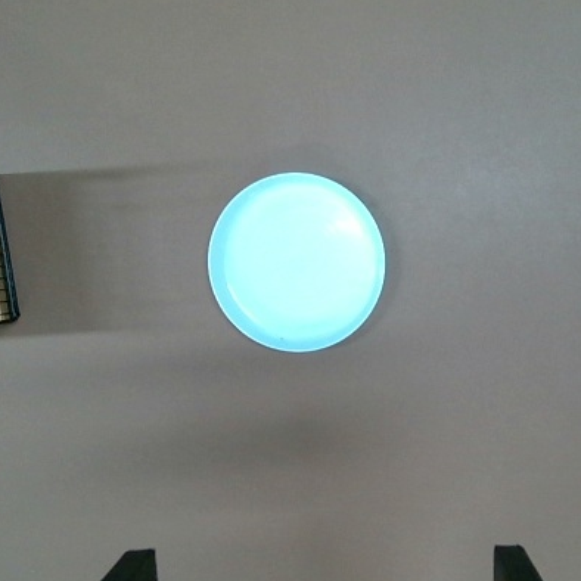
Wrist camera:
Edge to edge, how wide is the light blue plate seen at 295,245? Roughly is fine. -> I'd say 18 cm.
